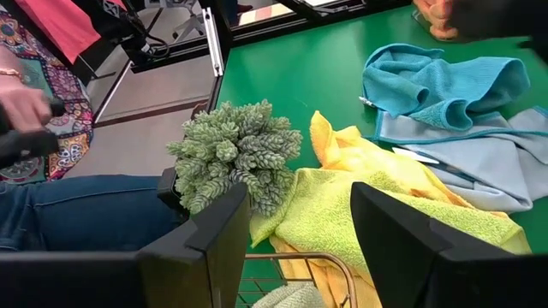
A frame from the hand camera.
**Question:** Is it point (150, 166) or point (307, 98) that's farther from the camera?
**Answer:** point (150, 166)

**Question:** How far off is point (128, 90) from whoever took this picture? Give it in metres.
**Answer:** 2.51

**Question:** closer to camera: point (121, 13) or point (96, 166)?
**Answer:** point (121, 13)

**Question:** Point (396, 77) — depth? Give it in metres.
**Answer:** 0.39

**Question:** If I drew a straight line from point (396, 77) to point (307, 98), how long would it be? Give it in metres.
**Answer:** 0.15

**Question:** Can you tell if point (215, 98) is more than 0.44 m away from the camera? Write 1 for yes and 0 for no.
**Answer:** 1

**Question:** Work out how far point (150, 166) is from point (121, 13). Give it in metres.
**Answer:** 1.26

